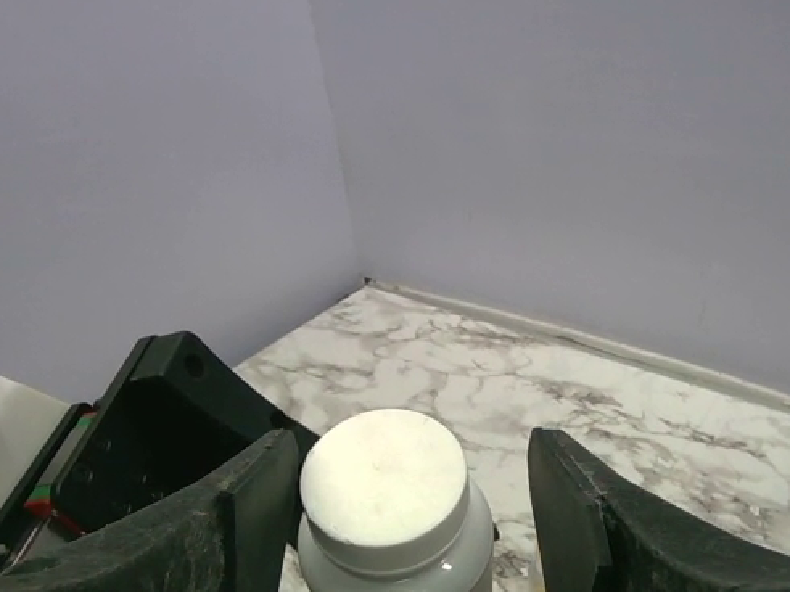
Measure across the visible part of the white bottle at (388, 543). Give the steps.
True span ≈ 4.8 cm
Endpoints: (298, 541), (491, 546)
Apparent span = sqrt((491 - 298)^2 + (546 - 541)^2) = 193 px
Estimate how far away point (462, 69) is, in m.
0.704
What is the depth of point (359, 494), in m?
0.142
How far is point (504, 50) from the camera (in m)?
0.661
